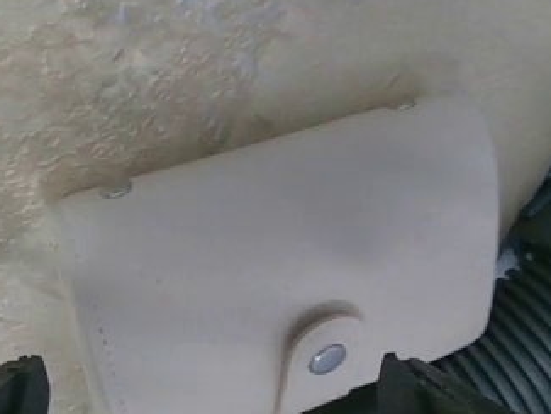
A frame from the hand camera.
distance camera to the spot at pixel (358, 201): 177 millimeters
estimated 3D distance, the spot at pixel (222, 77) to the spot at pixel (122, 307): 58 millimeters
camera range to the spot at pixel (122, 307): 157 millimeters
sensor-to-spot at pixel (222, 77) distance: 172 millimeters
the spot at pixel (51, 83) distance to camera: 155 millimeters
